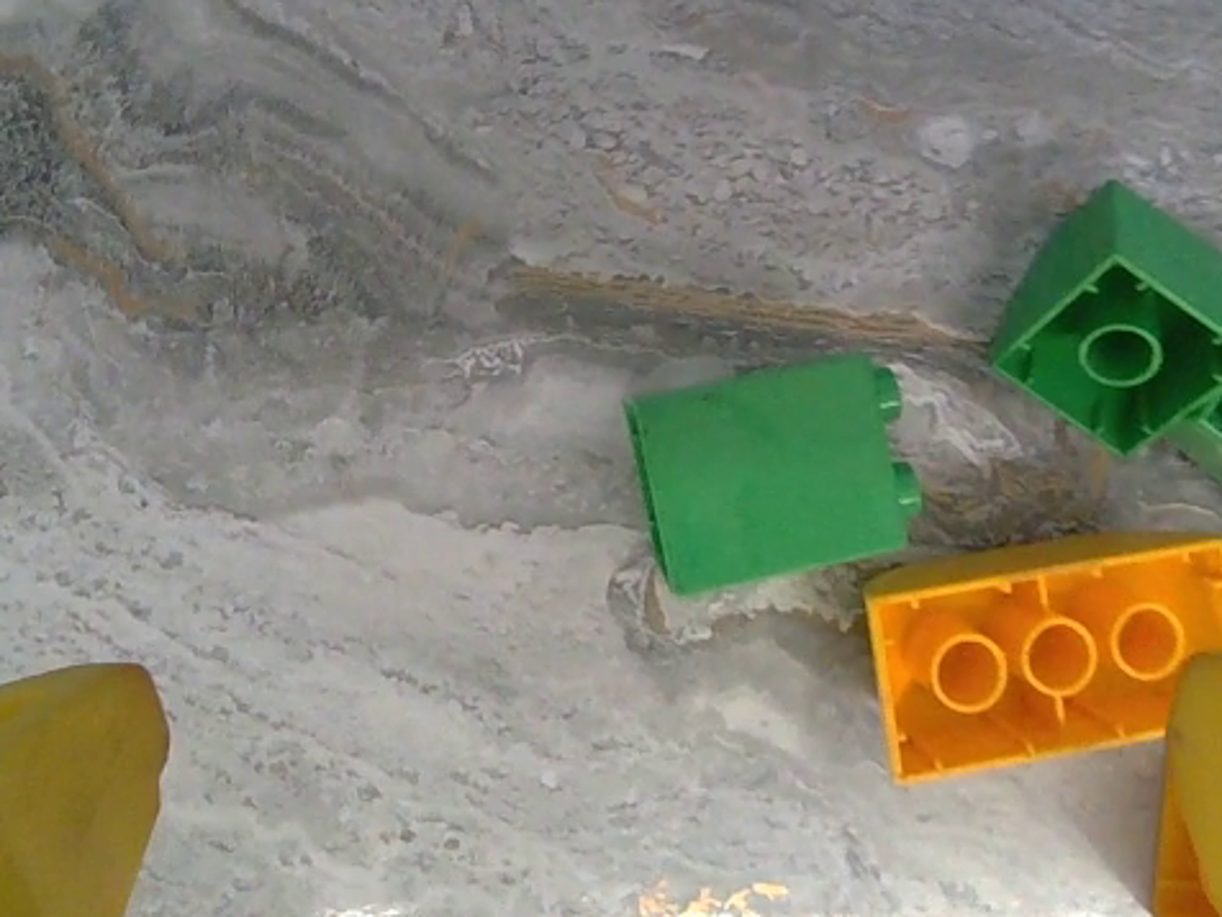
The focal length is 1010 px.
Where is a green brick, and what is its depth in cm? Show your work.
Location: (774, 471)
Endpoints: (645, 500), (893, 446)
Size in pixels = sqrt((893 - 645)^2 + (500 - 446)^2) = 254 px
Actual size ≈ 4.0 cm
Distance = focal length * actual size / size in pixels = 1010 * 4.0 / 254 = 15.9 cm
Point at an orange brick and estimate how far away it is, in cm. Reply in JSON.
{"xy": [1051, 651], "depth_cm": 17.5}
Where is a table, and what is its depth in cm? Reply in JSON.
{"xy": [201, 109], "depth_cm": 18.4}
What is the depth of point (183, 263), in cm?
18.2
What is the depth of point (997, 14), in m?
0.196
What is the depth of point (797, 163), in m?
0.192
